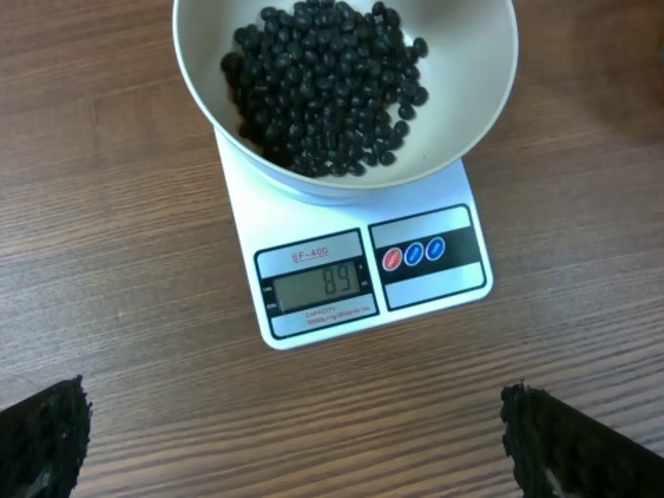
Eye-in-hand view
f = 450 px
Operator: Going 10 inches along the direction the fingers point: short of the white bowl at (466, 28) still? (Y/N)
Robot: N.
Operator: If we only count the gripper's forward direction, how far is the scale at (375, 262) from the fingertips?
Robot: Approximately 7.0 inches.
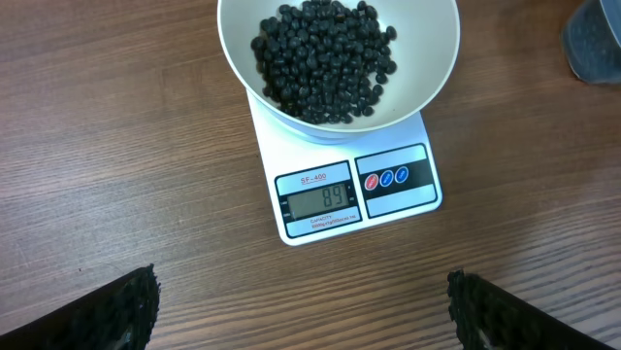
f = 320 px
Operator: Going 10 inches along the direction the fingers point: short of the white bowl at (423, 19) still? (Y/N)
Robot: N.
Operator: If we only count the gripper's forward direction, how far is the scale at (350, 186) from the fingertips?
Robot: Approximately 6.9 inches.
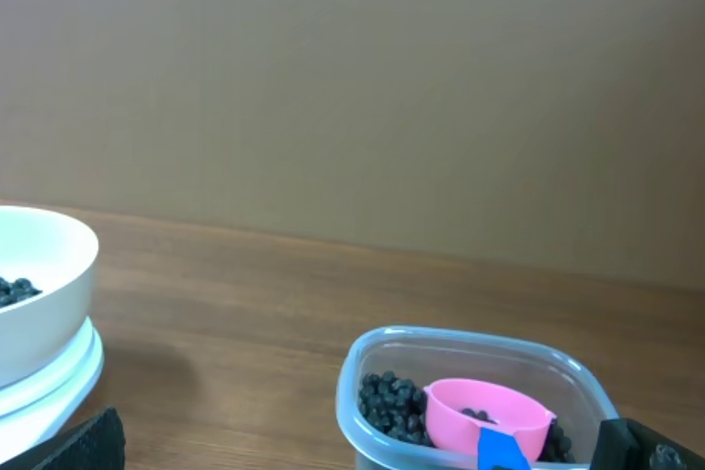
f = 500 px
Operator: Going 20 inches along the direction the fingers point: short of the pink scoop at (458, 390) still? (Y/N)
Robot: N.
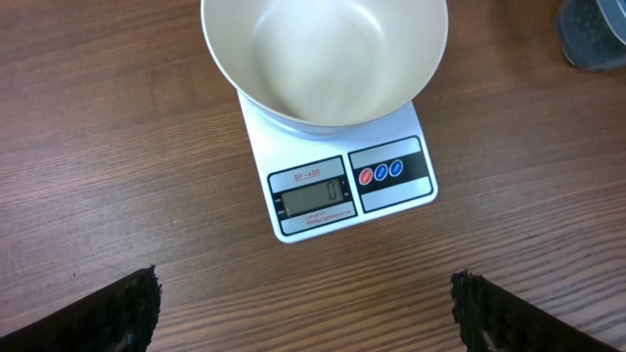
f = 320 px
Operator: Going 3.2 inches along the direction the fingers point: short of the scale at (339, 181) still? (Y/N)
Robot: Y.
